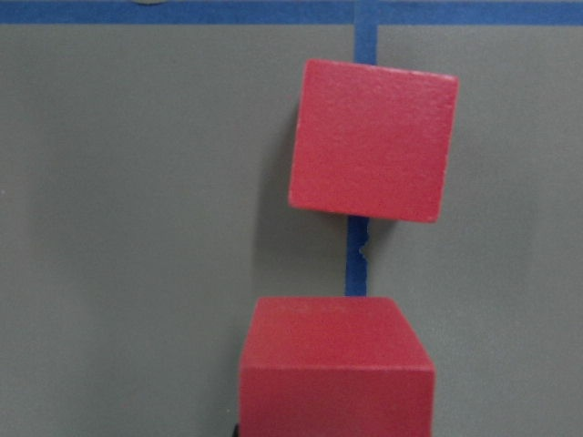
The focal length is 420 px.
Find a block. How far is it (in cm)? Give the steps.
Pixel: (373, 132)
Edge pixels: (296, 132), (447, 150)
Size in pixels = sqrt((447 - 296)**2 + (150 - 132)**2) = 152 px
Real size ~ 5.1 cm
Distance from the camera = focal length * real size / size in pixels = 420 * 5.1 / 152 = 14.1 cm
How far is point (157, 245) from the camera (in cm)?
19.8
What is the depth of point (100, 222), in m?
0.198
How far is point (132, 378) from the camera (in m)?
0.205
